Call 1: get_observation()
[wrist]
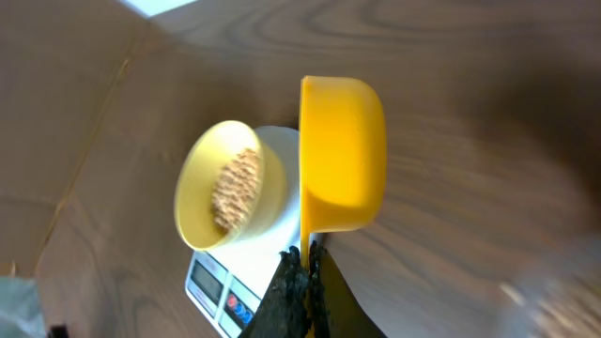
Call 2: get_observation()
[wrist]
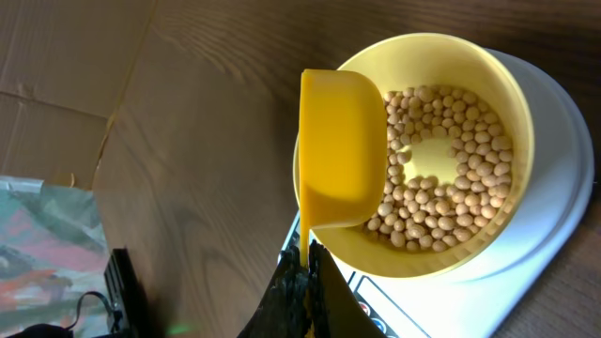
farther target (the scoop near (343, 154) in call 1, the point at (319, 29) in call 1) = The point at (319, 29) in call 1.
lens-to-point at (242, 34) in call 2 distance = 0.425 metres.
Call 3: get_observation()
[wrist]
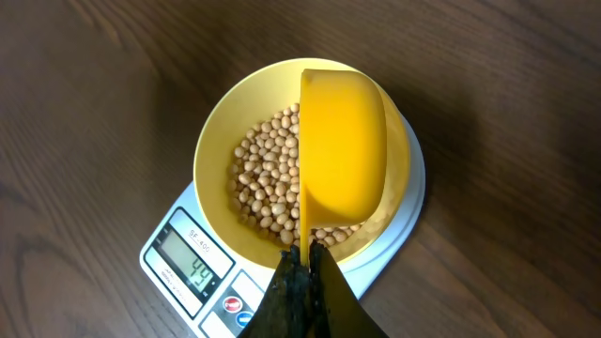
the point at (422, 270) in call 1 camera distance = 0.223 metres.
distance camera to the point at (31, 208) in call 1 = 0.818 metres.
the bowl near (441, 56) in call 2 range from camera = 0.147 metres.
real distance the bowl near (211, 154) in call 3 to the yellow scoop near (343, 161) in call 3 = 0.111 metres.
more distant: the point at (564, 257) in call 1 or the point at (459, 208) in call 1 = The point at (459, 208) in call 1.
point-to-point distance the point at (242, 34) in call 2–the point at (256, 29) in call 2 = 0.032 metres.
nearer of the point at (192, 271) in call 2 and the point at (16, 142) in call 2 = The point at (192, 271) in call 2.
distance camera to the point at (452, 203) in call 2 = 0.159 metres.
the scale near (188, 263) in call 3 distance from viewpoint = 0.234 metres.
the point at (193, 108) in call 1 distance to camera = 0.532 metres.
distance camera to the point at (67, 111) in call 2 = 0.733 metres.
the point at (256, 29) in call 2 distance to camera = 0.402 metres.
